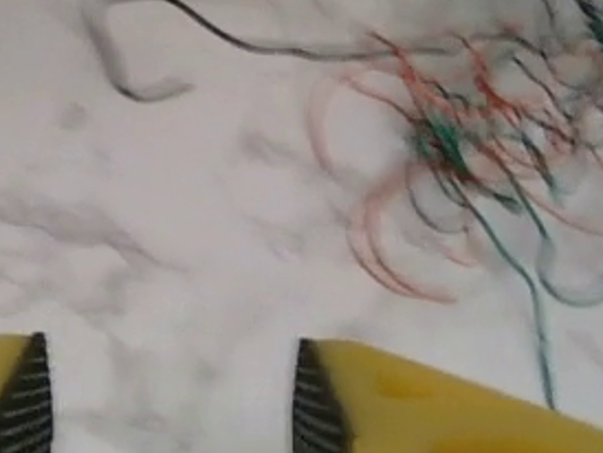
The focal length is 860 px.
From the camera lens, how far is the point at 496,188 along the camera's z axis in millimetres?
476

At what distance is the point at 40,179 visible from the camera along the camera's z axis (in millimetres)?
333

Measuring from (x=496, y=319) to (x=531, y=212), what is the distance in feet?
0.217

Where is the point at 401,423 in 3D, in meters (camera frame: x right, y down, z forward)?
(0.008, 0.016, 0.077)

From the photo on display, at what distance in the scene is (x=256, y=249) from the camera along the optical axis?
386 millimetres

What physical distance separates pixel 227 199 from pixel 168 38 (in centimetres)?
7.6

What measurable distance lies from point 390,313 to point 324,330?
39 millimetres

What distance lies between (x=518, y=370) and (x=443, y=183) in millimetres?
100

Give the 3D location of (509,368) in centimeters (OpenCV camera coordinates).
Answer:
(10.1, 6.9, 46.1)

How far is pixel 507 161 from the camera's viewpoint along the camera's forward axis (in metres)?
0.483

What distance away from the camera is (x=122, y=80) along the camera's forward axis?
359 millimetres

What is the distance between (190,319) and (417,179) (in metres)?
0.147

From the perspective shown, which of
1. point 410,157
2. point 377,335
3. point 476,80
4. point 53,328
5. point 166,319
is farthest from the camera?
point 476,80

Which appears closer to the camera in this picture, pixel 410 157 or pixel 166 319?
pixel 166 319

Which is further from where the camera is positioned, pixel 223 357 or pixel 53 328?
pixel 223 357

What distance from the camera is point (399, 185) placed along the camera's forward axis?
1.438 ft

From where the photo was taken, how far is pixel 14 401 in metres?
0.082

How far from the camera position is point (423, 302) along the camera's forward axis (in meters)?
0.435

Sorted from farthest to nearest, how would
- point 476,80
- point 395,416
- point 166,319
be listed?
point 476,80
point 166,319
point 395,416

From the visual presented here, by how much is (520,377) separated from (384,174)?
0.409ft

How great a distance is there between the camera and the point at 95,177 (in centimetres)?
34.6

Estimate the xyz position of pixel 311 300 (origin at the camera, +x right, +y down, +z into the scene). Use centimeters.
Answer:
(0.3, 3.2, 39.9)

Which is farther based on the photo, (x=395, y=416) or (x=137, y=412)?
(x=137, y=412)
